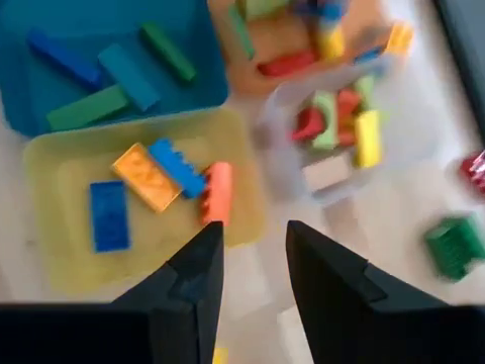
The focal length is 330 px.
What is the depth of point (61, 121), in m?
0.311
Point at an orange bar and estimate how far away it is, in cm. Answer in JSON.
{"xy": [217, 192], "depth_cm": 33.1}
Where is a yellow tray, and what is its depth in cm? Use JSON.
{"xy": [47, 166], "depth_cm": 31.7}
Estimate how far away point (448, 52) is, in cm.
47.6
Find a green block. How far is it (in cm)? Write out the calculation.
Position in the image: (456, 246)
Opposite edges: (433, 260), (477, 234)
Size in pixels = √((477 − 433)² + (260 − 234)²) = 51 px
True size ≈ 6.3 cm
Depth = focal length × true size ÷ size in pixels = 330 × 6.3 ÷ 51 = 40.8 cm
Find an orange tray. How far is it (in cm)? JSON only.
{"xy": [365, 24], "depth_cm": 40.4}
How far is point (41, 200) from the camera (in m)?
0.313
